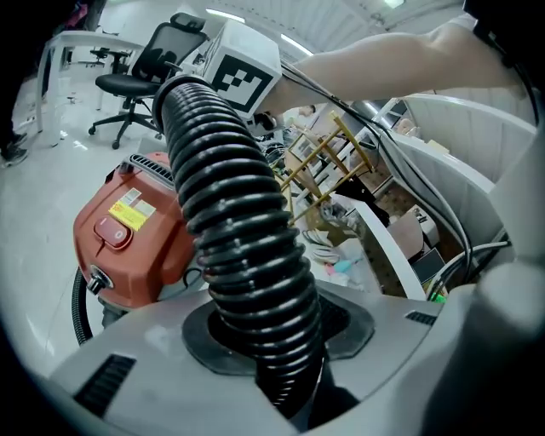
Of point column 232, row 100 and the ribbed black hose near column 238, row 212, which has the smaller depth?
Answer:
The ribbed black hose near column 238, row 212
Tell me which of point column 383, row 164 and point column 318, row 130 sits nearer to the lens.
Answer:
Point column 383, row 164
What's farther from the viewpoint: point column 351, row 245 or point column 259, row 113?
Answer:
Point column 351, row 245
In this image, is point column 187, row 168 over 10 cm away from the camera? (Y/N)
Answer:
N
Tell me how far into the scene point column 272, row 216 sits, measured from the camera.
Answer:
5.9 cm
